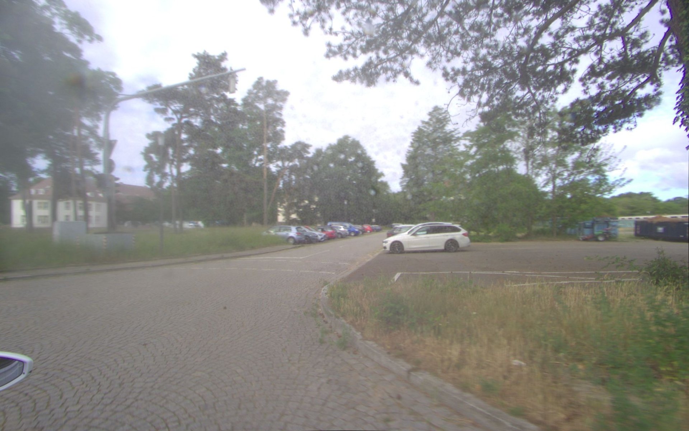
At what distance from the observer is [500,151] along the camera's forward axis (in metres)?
25.4

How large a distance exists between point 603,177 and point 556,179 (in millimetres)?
2812

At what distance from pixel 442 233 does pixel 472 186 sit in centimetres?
936

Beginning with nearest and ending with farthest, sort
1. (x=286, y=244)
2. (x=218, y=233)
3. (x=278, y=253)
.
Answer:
(x=278, y=253) → (x=218, y=233) → (x=286, y=244)

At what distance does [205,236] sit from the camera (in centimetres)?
1919

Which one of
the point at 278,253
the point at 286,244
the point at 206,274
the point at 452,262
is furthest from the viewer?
the point at 286,244

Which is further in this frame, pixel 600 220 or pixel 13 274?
pixel 600 220

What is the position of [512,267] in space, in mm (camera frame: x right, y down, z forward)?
(5544, 1433, 11683)

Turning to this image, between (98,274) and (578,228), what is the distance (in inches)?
1251

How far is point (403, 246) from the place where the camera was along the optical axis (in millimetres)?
18658

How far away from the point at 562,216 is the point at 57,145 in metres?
66.8

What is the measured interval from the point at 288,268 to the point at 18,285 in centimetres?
709

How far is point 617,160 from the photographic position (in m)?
24.9

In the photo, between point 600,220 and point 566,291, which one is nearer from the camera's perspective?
point 566,291

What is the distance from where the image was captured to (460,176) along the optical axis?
2602 centimetres

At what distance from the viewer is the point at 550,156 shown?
28.0 m

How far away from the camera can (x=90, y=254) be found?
13459 millimetres

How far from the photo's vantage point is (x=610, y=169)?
80.6 ft

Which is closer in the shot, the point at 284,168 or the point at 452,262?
the point at 452,262

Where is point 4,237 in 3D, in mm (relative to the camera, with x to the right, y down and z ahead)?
(-12943, 548, 13388)

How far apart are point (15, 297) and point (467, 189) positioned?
25671 mm

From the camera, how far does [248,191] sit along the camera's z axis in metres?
30.5

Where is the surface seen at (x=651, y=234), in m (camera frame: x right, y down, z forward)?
(26.32, 1.00, 30.27)
